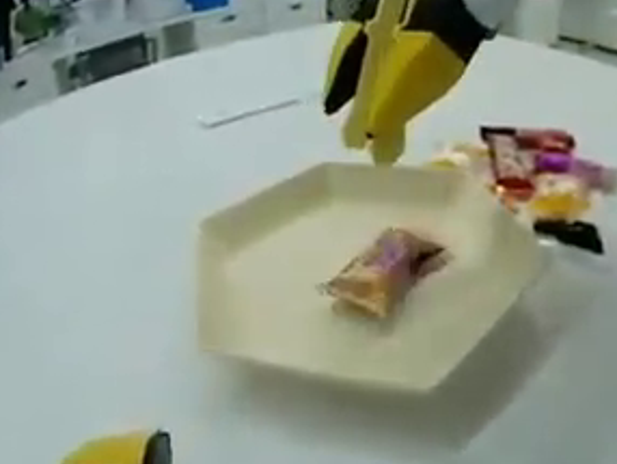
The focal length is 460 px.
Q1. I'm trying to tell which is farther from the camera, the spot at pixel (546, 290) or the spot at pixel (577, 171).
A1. the spot at pixel (577, 171)

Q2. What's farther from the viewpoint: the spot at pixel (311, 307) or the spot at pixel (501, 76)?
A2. the spot at pixel (501, 76)

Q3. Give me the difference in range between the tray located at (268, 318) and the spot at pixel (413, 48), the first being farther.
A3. approximately 97 mm

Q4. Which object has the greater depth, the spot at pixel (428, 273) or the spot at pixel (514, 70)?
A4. the spot at pixel (514, 70)

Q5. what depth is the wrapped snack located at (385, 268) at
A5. approximately 257 mm

